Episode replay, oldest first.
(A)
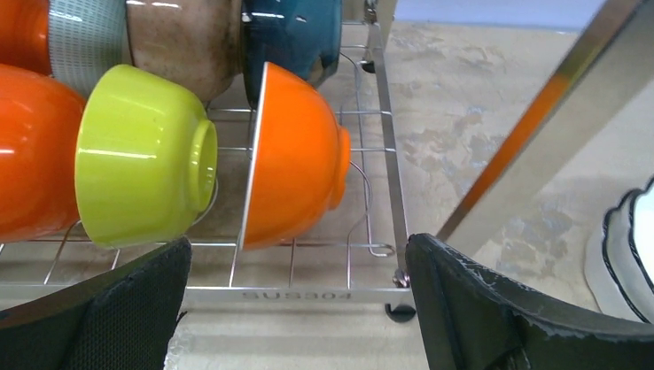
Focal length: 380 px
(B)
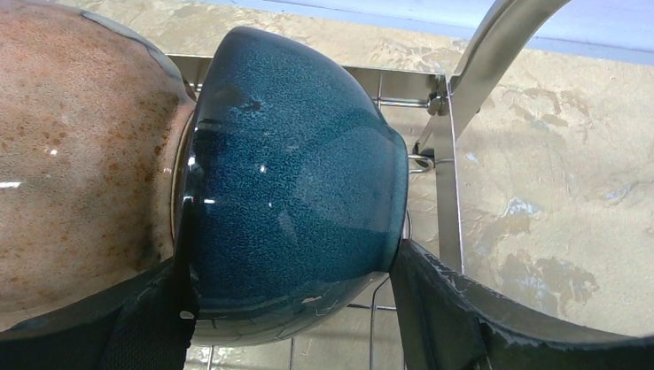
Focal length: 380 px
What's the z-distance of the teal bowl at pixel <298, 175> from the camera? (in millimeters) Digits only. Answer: 99
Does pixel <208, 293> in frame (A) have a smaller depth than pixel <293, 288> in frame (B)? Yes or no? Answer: No
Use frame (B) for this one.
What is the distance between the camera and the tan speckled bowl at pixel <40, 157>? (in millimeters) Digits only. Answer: 98
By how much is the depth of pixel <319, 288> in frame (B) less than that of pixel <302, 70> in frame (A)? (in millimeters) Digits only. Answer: 172
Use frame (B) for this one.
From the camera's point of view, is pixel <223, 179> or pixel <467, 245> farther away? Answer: pixel <467, 245>
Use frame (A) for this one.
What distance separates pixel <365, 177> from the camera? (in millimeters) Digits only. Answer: 343
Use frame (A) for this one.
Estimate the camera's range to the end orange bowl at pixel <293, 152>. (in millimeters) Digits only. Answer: 194
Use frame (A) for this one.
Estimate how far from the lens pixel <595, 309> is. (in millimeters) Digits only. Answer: 295
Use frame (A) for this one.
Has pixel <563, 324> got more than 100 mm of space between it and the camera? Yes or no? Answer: No
